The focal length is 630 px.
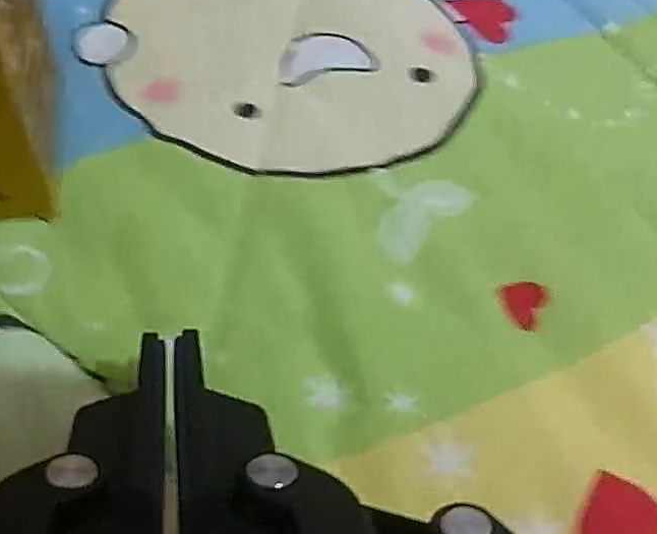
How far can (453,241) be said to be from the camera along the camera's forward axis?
0.180 m

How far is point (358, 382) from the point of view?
15.7 centimetres

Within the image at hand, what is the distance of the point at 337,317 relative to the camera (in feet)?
0.545

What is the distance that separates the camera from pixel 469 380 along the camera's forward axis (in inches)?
6.24

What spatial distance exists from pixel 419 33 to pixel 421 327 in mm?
125

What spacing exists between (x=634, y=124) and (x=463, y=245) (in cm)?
9.7

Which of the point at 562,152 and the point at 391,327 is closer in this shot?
the point at 391,327

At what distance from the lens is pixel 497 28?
0.787ft

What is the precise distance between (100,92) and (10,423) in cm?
12.4

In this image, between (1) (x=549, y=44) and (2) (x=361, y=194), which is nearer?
(2) (x=361, y=194)

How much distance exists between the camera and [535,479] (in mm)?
146

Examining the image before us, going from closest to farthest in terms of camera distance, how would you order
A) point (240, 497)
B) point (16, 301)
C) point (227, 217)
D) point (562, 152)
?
1. point (240, 497)
2. point (16, 301)
3. point (227, 217)
4. point (562, 152)

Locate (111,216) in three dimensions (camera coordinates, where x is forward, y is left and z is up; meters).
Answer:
(0.181, 0.065, 0.015)

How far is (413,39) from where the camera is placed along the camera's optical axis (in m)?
0.229

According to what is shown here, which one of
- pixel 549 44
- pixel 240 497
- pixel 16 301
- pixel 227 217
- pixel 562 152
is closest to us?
pixel 240 497

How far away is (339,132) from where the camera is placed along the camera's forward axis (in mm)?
200

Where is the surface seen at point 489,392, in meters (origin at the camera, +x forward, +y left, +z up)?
(0.157, -0.043, -0.032)

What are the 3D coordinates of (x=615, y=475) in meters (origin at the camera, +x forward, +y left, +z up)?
(0.146, -0.077, -0.055)

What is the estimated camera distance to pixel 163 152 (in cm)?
19.5

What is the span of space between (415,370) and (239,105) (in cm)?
10.7

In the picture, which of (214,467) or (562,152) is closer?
(214,467)

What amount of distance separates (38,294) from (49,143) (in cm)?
5.1

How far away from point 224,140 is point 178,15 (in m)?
0.071
